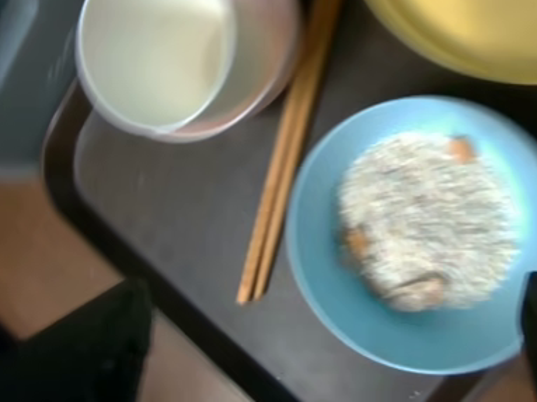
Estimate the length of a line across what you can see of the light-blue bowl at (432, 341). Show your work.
Real span ≈ 13.4 cm
Edges: (343, 341), (516, 124)
Apparent span = √((516 - 343)² + (341 - 124)²) = 278 px
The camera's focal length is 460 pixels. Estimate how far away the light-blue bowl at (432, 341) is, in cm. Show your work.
Distance = focal length · real span / apparent span = 460 · 13.4 / 278 = 22.2 cm
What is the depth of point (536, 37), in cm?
22.2
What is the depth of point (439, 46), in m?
0.233
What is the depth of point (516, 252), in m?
0.227
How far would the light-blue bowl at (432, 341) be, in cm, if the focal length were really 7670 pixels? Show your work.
Distance = focal length · real span / apparent span = 7670 · 13.4 / 278 = 369.7 cm
